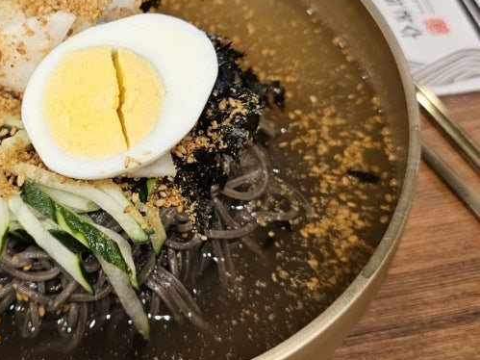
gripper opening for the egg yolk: 3.1 centimetres
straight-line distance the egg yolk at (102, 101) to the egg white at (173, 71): 2.5 centimetres
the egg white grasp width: 4.5 centimetres
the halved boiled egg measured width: 4.5 centimetres
